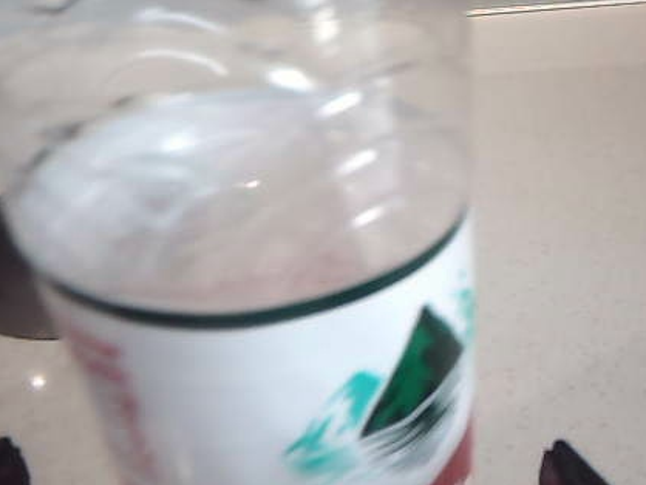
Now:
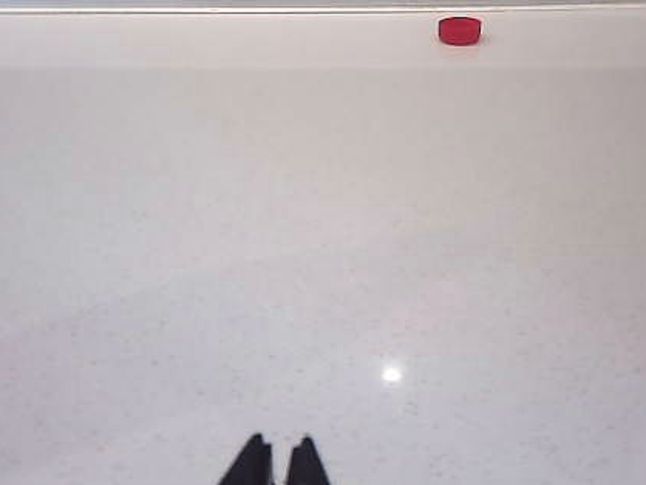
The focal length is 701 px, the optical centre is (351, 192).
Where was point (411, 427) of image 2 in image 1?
out of view
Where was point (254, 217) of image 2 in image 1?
out of view
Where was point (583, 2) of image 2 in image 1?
out of view
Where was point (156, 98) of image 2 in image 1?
[442, 115]
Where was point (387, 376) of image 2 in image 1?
out of view
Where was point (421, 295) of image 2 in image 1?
out of view
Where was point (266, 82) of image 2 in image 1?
[546, 90]
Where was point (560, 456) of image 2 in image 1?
out of view
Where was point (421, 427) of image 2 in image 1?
out of view
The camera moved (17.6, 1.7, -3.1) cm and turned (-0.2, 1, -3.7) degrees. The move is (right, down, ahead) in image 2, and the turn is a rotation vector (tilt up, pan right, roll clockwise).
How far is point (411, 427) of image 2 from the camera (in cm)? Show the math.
Same point in image 1: out of view, so can't triangulate
Depth ≈ 22.3 cm
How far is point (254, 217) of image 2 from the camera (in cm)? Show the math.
Same point in image 1: out of view, so can't triangulate
Depth ≈ 33.0 cm
